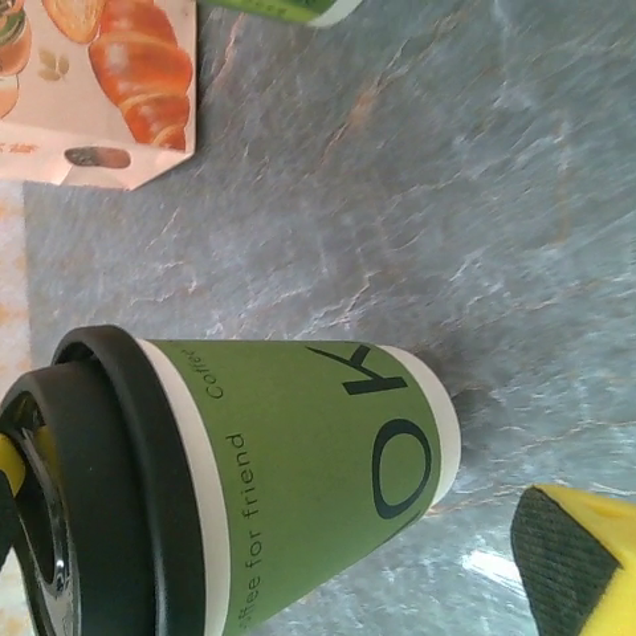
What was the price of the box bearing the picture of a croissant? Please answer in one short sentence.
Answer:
The price of the box cannot be determined from the photo.
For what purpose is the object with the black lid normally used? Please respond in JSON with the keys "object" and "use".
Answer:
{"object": "paper cup with a black lid", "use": "holding and drinking hot beverages such as coffee"}
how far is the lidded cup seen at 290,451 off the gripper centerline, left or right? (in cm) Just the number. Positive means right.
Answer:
0.8
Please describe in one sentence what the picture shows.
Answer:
The picture shows a green paper cup with a black lid lying in view against a grey, marble-like surface, with a box printed with a croissant in the upper left corner, part of another green object at the top edge, and yellow and black gripper fingers at the sides.
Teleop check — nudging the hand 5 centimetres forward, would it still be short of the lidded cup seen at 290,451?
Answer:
no
